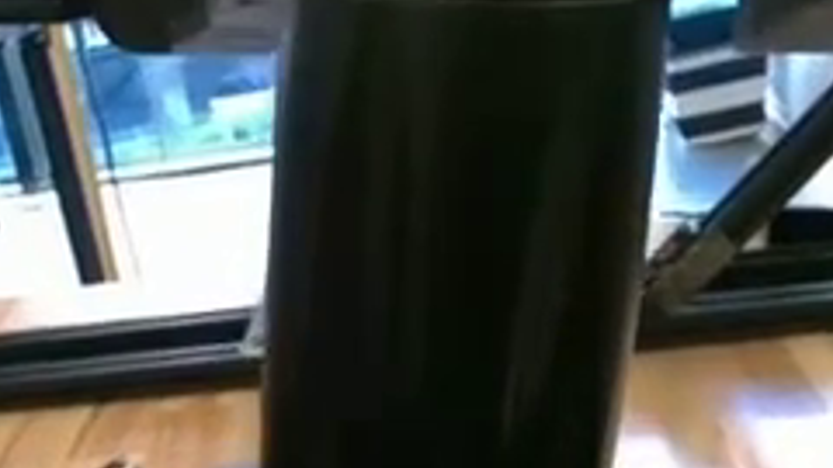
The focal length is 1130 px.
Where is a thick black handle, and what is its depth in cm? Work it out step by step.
Position in the image: (463, 324)
Endpoints: (267, 346), (620, 378)
Size in pixels = sqrt((620 - 267)^2 + (378 - 346)^2) = 354 px
Real size: about 2.7 cm
Distance from the camera = focal length * real size / size in pixels = 1130 * 2.7 / 354 = 8.6 cm
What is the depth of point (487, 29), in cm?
7.4
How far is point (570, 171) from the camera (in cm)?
7.8
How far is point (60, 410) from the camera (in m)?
0.658
